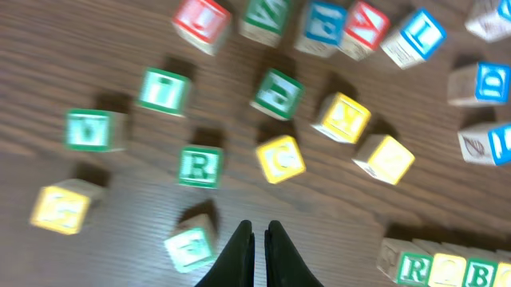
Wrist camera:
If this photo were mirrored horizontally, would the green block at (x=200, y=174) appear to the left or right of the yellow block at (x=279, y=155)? right
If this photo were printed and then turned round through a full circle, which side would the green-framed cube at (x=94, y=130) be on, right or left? left
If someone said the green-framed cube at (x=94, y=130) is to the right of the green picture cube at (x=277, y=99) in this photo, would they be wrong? yes
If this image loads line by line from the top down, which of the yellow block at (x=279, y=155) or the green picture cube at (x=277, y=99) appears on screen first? the green picture cube
